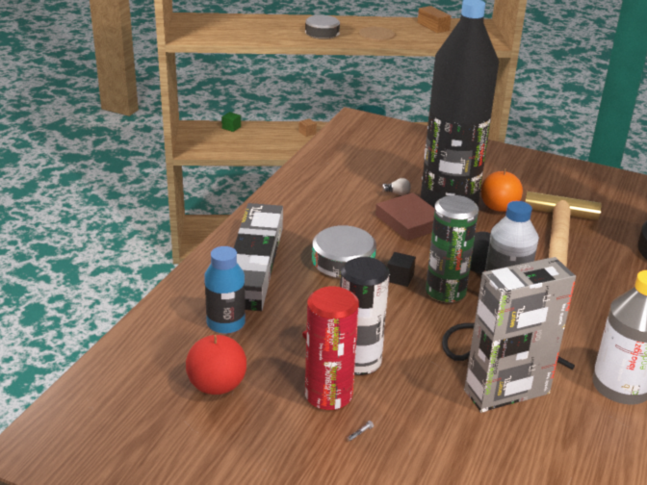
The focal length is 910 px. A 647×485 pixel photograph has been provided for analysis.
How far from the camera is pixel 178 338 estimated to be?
3.566ft

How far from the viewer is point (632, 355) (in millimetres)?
975

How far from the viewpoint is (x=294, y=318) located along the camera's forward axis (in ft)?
3.693

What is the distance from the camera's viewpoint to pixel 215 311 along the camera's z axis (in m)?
1.081

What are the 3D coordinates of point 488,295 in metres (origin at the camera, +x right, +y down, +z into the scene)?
(0.170, 0.055, 0.930)

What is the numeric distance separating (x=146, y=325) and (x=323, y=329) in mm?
278

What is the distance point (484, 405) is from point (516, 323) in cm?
11.0

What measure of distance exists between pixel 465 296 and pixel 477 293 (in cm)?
1.8

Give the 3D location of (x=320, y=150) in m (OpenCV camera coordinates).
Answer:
(-0.006, -0.152, 1.501)

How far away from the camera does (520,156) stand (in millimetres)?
1509

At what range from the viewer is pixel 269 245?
1.190 metres

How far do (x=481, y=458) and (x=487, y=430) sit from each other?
4.2cm

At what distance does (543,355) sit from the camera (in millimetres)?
982

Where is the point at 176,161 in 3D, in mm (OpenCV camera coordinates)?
(-375, -208, 2340)

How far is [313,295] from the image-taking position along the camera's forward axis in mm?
941

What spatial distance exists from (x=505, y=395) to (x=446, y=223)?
222mm

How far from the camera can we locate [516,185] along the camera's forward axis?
1.327 metres
